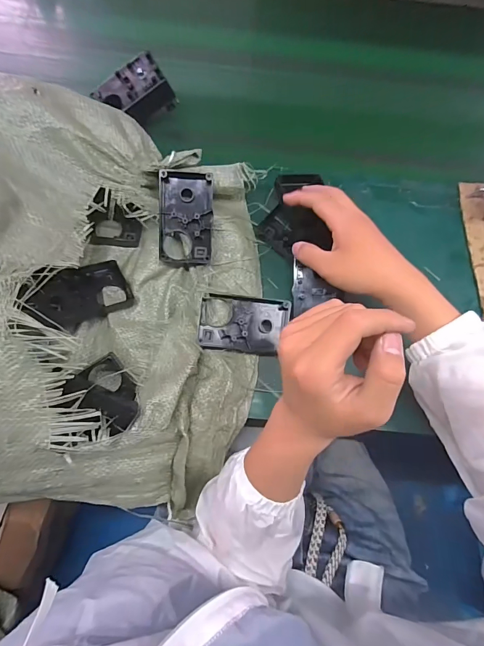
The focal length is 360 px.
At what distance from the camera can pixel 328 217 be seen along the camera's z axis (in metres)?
0.38

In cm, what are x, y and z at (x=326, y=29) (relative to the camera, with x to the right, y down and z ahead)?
(16.5, -57.1, 70.0)

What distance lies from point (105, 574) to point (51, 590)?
0.181 feet

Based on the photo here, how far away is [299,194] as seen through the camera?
0.41 metres

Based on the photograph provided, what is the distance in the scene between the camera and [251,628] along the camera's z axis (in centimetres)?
23.5

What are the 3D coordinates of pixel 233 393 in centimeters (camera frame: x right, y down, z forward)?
(-0.9, 7.8, 39.4)

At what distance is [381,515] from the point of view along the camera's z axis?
1.612ft

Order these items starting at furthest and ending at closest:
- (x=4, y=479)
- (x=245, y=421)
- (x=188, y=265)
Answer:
1. (x=188, y=265)
2. (x=245, y=421)
3. (x=4, y=479)

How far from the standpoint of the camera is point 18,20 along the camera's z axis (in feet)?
2.01

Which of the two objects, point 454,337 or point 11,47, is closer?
point 454,337

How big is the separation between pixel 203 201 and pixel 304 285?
0.16 m

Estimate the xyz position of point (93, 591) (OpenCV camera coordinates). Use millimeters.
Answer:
(-106, 191, 256)

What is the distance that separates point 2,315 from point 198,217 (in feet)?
0.74

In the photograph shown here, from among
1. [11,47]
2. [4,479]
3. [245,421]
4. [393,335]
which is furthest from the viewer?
[11,47]

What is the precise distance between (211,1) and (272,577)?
909mm

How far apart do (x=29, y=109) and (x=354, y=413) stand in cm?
43.0

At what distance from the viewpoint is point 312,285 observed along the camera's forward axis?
416 mm

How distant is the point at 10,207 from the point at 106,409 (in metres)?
0.22

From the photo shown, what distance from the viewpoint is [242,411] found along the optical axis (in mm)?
400

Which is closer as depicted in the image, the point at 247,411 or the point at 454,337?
the point at 454,337

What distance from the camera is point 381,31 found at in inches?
27.90

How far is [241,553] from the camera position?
1.098ft

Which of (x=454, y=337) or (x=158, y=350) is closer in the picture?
(x=454, y=337)
